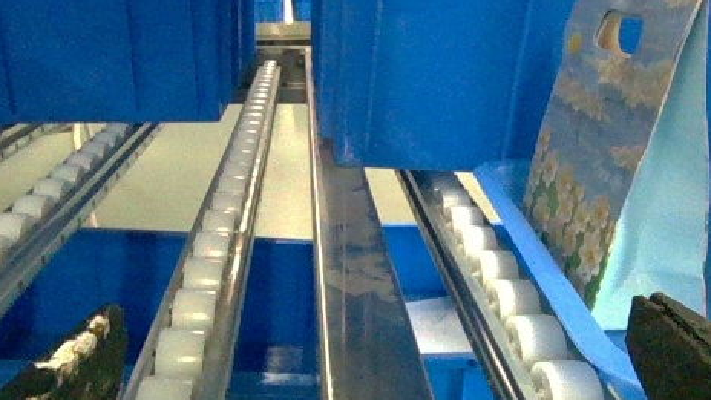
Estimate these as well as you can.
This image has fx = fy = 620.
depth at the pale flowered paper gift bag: 27.0 centimetres
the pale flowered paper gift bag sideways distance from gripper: 11.6 centimetres to the right
